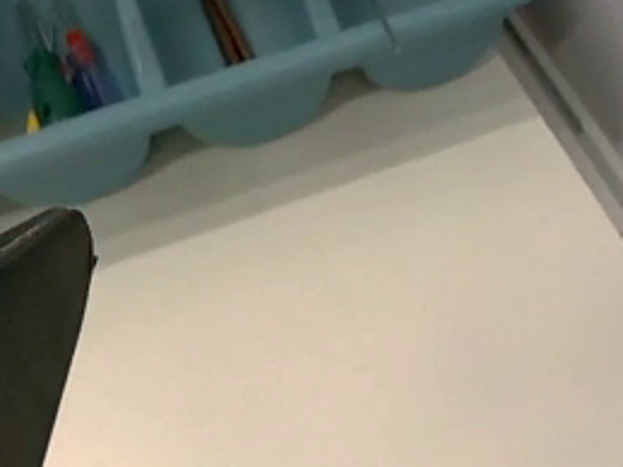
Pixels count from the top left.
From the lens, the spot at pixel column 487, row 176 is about 58.6 cm away.
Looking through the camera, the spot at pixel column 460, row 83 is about 63.6 cm away.
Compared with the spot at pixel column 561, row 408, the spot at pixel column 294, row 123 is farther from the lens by 12.6 cm.
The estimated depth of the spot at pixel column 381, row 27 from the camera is 54.4 cm.
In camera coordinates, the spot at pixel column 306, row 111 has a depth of 61.3 cm.
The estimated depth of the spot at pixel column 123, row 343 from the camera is 56.1 cm.
